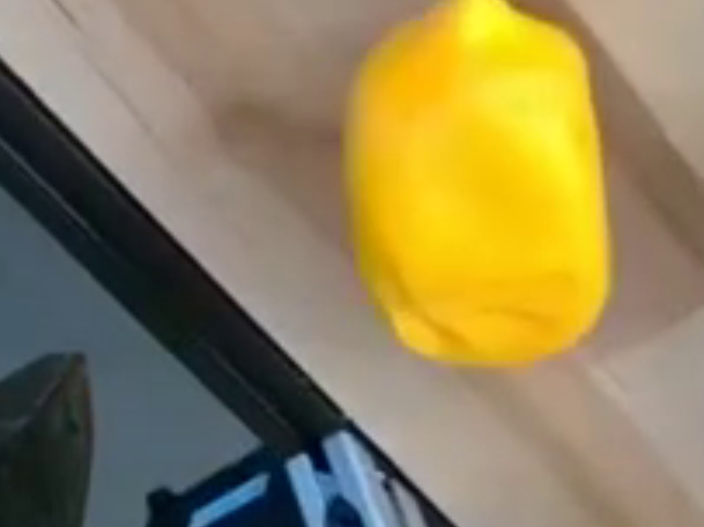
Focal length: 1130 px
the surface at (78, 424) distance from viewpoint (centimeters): 10.0
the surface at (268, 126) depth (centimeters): 22.2
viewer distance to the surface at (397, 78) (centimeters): 17.8
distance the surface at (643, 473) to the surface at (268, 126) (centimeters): 11.6
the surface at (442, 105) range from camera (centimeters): 17.2
